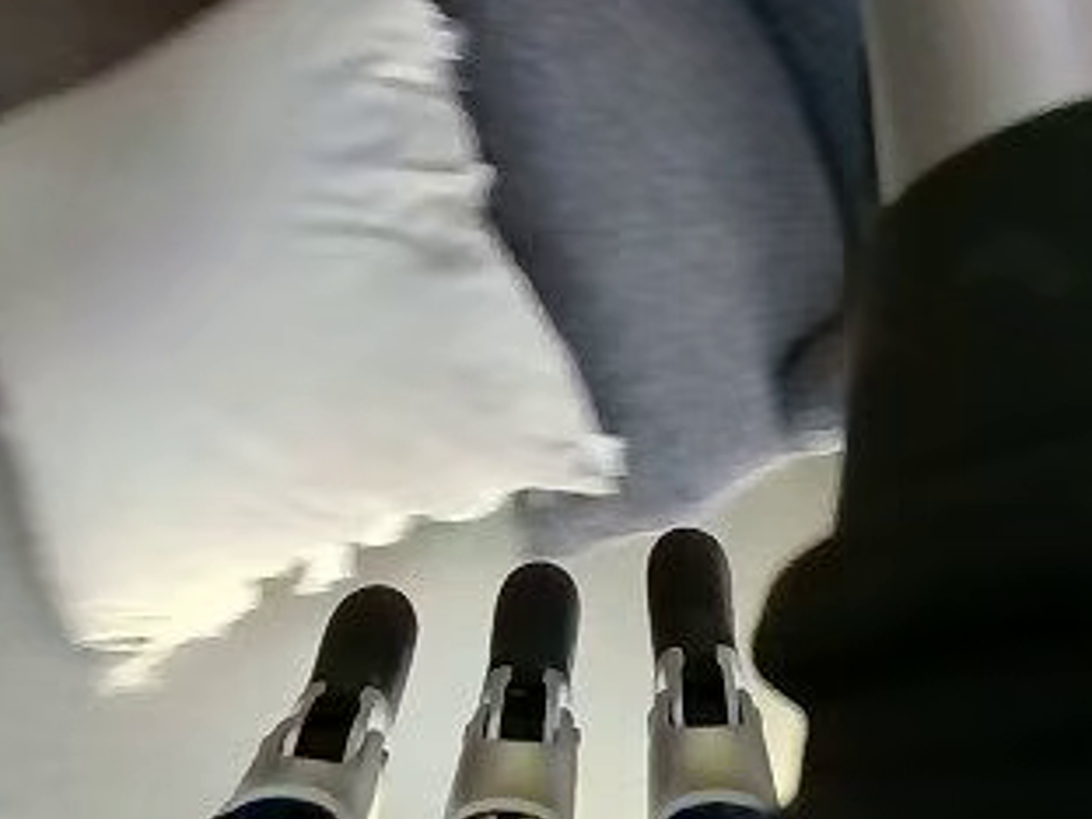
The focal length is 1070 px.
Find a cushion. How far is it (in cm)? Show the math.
Position in the image: (236, 285)
Opposite edges: (152, 50), (346, 556)
Apparent size = sqrt((346 - 152)**2 + (556 - 50)**2) = 542 px
Real size ~ 34.3 cm
Distance = focal length * real size / apparent size = 1070 * 34.3 / 542 = 67.7 cm
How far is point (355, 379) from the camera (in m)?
0.62
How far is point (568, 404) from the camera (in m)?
0.65
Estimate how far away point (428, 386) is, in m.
0.62
